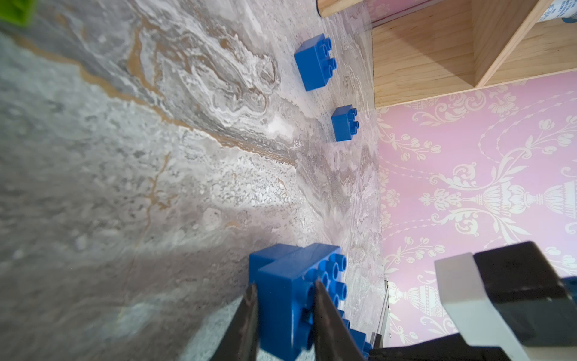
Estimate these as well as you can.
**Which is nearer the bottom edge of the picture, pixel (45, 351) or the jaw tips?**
Pixel (45, 351).

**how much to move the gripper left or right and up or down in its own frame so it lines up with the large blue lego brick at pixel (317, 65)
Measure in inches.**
1.0 in to the right, 3.5 in up.

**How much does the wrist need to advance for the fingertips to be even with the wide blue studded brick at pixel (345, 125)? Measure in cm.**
18.2 cm.

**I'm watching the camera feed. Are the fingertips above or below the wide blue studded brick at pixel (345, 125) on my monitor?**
Below.

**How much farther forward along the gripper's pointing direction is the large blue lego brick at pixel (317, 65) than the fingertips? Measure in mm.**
129 mm.

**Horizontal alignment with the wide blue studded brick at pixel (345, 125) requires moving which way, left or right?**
Right.

